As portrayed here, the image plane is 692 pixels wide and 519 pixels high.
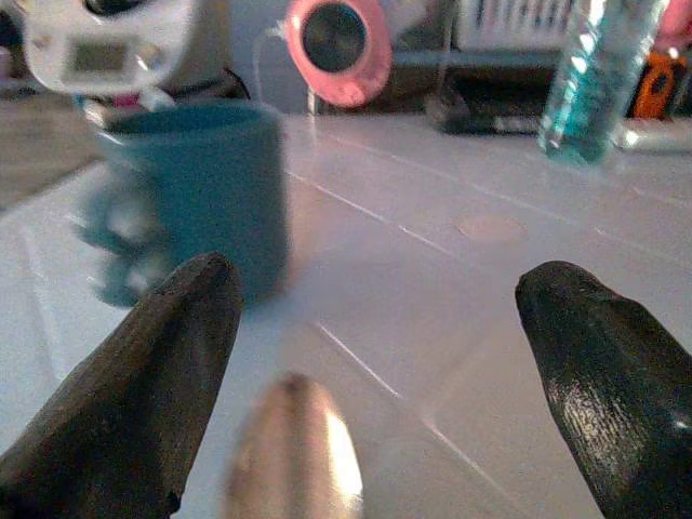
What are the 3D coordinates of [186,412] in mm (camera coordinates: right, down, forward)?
(-26, 26, 71)

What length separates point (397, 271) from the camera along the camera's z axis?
0.820 feet

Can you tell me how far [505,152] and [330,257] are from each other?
27.8cm

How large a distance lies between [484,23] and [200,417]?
0.618 m

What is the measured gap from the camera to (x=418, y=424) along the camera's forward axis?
15.9 cm

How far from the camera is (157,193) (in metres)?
0.164

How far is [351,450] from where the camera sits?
0.487 ft

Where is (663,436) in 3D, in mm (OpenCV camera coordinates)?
(43, 25, 59)

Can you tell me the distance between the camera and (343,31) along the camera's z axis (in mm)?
548

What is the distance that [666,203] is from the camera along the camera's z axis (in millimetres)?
341

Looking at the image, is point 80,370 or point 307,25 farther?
point 307,25

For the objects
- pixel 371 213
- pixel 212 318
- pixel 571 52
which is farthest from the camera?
pixel 571 52

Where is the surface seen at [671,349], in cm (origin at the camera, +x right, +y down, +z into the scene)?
(4.9, 1.5, 6.5)

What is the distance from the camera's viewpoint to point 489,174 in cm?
39.6

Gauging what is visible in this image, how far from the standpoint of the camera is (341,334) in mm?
204

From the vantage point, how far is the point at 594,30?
36.3cm

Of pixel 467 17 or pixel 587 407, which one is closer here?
pixel 587 407

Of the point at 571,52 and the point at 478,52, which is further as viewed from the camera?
the point at 478,52

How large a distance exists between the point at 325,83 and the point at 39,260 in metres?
0.400

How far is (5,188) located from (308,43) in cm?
37.1

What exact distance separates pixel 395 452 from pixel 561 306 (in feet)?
0.297

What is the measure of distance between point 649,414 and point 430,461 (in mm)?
98

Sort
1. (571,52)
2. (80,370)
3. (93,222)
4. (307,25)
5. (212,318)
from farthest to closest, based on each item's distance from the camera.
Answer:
(307,25) → (571,52) → (93,222) → (212,318) → (80,370)
